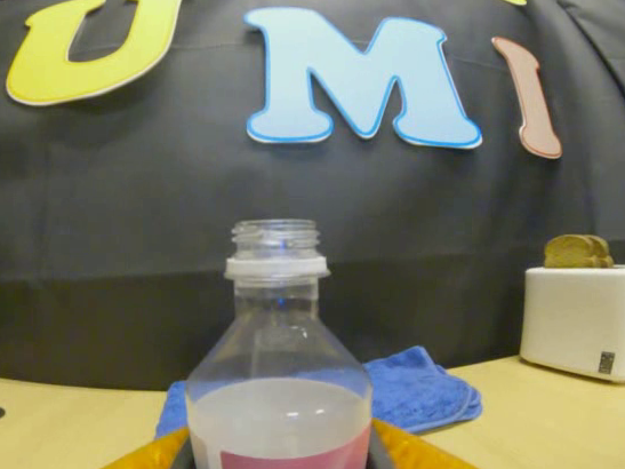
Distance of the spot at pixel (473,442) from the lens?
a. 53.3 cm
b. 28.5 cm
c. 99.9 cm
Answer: b
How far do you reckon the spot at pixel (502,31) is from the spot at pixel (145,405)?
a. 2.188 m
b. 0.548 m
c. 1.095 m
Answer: c
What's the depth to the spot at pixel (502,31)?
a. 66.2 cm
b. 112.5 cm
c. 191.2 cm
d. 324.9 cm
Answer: a
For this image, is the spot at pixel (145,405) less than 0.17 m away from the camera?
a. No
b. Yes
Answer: a
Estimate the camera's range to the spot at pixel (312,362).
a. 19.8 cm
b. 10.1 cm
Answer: b
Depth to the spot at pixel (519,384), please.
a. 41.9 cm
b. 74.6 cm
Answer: a
